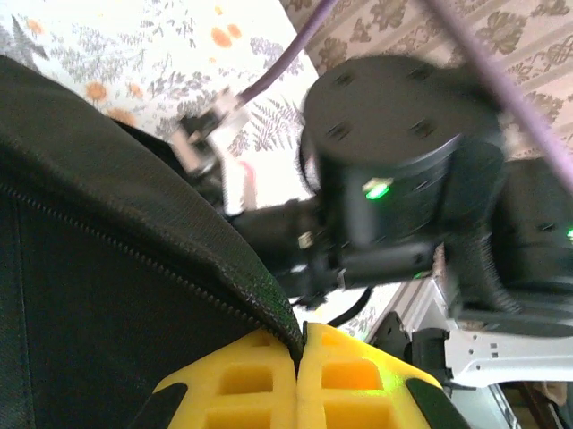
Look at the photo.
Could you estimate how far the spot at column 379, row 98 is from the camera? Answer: 122 millimeters.
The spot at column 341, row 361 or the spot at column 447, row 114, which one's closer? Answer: The spot at column 341, row 361.
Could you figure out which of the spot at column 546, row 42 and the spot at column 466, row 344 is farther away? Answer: The spot at column 546, row 42.
